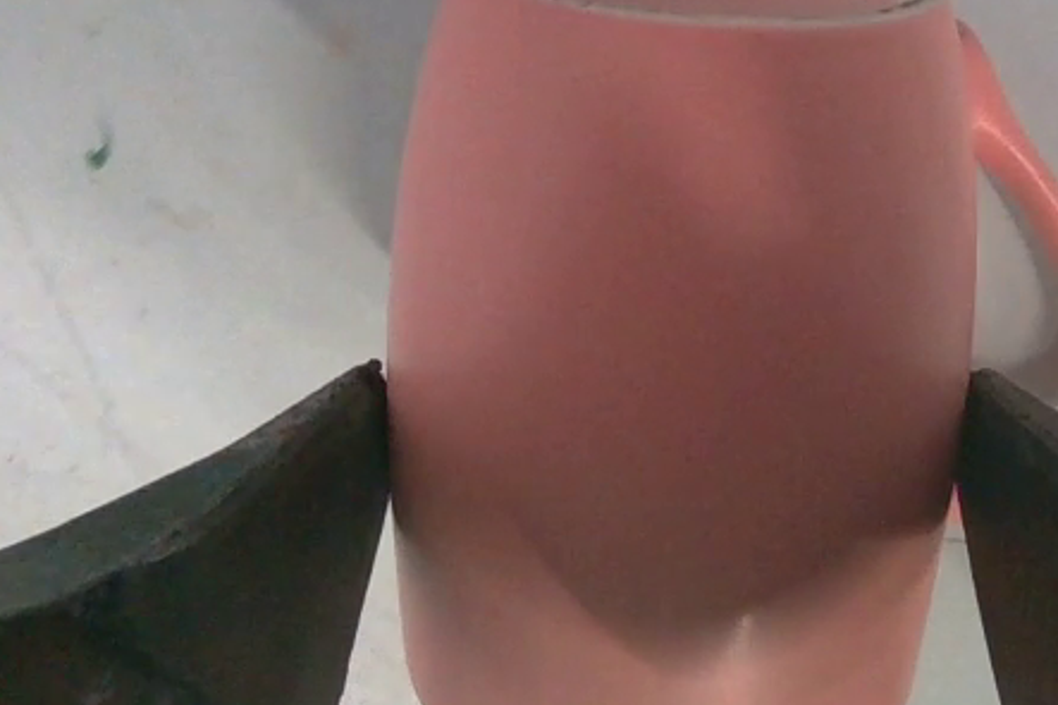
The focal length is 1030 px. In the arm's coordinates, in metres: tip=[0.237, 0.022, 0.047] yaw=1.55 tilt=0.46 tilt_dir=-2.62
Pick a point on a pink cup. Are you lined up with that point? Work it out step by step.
Pink cup: pixel (691, 228)
Spot straight below the gripper: (673, 389)
Error right in the image ≈ 0.009 m
Error up in the image ≈ 0.040 m
Image right, in the arm's axes = (cos(yaw), sin(yaw)) = (cos(1.55), sin(1.55)) = (0.021, 1.000)
Image up, in the arm's axes = (-sin(yaw), cos(yaw)) = (-1.000, 0.021)
Move = error right × image right + error up × image up = 0.009 × (0.021, 1.000) + 0.040 × (-1.000, 0.021) = (-0.040, 0.010) m
Goal = tip + move = (0.237, 0.022) + (-0.040, 0.010) = (0.197, 0.032) m
Distance to move = √((-0.040)² + 0.010²) = 0.041 m
Lined up (within 0.02 m)? 0.041 ≥ 0.02, so no
